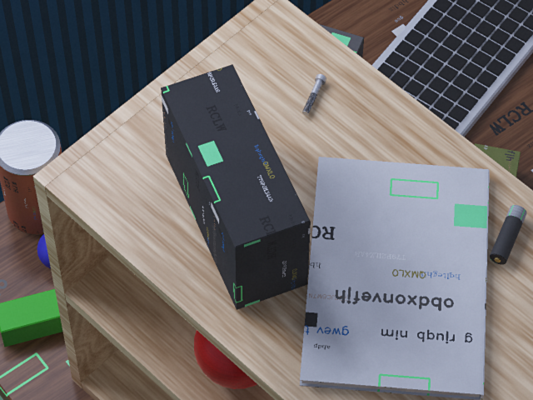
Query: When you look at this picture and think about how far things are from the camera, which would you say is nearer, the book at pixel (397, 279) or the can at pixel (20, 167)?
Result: Looks like the book.
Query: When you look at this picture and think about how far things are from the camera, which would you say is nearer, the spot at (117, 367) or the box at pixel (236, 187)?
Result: Looks like the box at pixel (236, 187).
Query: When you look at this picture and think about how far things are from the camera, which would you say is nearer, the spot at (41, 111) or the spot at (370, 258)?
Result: Looks like the spot at (370, 258).
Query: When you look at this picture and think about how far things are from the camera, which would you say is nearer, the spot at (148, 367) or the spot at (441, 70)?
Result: Looks like the spot at (148, 367).
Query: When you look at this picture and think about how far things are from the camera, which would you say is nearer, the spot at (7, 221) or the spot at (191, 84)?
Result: Looks like the spot at (191, 84).
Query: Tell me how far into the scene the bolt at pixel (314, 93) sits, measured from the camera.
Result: About 5.0 feet from the camera.
